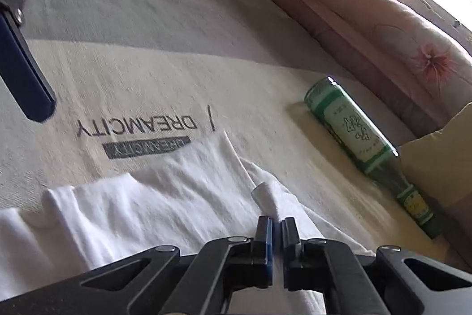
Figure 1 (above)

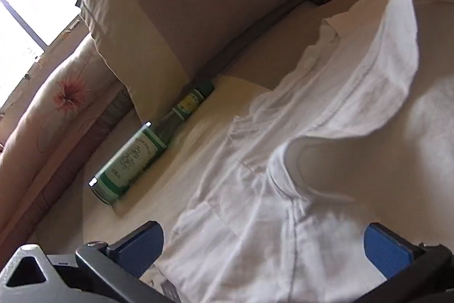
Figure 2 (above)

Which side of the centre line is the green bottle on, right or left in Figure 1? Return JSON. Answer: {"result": "right"}
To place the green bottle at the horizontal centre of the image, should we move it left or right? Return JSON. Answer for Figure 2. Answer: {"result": "right"}
